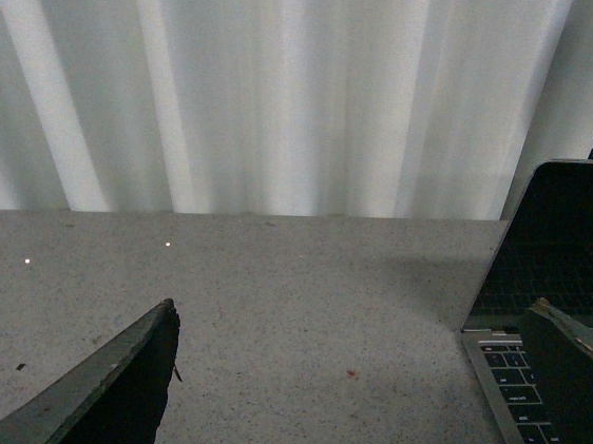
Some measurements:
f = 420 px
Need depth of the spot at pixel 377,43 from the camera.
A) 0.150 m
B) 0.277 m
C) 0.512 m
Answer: C
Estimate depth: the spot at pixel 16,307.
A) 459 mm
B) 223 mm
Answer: A
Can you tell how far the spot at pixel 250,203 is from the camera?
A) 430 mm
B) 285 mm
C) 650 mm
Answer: C
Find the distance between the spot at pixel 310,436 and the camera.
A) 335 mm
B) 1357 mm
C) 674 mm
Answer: A
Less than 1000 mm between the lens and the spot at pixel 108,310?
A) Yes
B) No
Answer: A
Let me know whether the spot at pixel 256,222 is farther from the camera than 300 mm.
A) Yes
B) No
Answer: A
